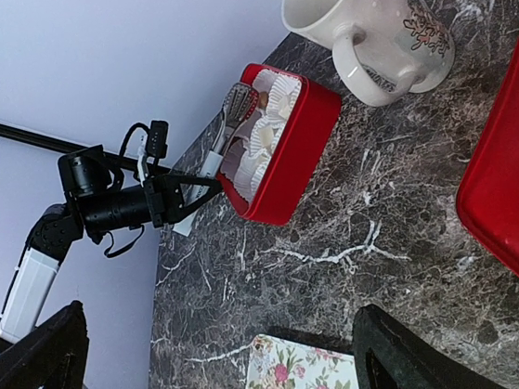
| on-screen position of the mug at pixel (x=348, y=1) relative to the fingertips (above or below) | Above. |
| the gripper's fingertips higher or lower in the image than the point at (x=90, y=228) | Lower. |
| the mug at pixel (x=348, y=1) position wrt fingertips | 7.8 cm right, 10.7 cm up, 13.1 cm forward. |
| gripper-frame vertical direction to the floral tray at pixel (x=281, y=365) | Down. |
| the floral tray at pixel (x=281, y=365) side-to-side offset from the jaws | 7.1 cm right. |
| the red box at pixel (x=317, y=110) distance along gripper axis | 26.9 cm. |
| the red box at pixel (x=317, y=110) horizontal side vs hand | Right. |
